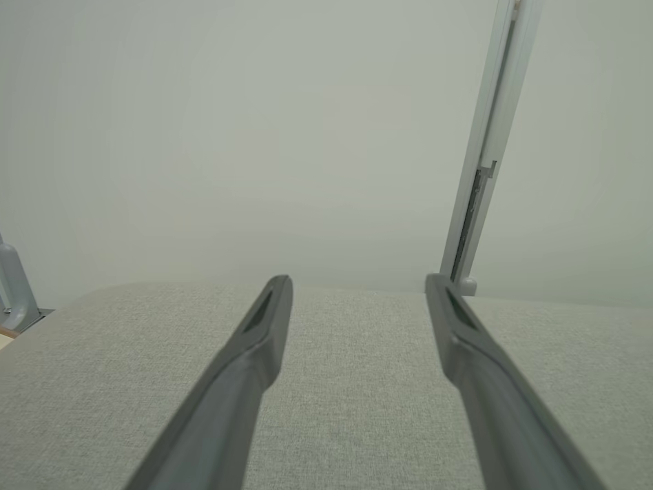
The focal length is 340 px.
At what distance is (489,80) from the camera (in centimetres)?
59.9

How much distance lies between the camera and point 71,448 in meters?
0.23

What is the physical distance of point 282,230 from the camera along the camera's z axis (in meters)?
0.75

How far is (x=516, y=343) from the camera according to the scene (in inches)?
12.94

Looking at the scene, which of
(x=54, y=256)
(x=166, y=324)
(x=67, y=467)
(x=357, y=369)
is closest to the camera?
(x=67, y=467)

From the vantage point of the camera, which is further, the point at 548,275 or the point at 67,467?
the point at 548,275

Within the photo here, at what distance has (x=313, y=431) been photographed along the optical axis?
0.24 m

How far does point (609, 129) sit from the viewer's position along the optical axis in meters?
0.59

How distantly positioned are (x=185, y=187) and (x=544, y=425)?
0.76 metres

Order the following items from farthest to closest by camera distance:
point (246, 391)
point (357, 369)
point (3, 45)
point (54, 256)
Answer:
point (54, 256) > point (3, 45) > point (357, 369) > point (246, 391)

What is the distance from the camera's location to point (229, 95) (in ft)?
2.14

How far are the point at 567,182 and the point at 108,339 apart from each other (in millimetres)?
801

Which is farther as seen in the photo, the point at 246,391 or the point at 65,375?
the point at 65,375

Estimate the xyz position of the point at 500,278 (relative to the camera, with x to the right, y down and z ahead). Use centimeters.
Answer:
(40.9, 7.7, 74.2)

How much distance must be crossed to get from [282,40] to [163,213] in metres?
0.42

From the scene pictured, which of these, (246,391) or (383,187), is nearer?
(246,391)

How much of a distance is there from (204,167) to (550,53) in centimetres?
68.7

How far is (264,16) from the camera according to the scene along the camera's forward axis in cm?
59.6

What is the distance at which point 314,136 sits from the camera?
66.8 cm

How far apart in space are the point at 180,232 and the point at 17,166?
34.1 centimetres

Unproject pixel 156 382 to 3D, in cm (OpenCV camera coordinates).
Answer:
(-13.7, 11.2, 28.3)

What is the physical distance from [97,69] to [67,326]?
509mm

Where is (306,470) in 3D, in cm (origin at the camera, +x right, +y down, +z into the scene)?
(-1.3, 14.5, 21.0)
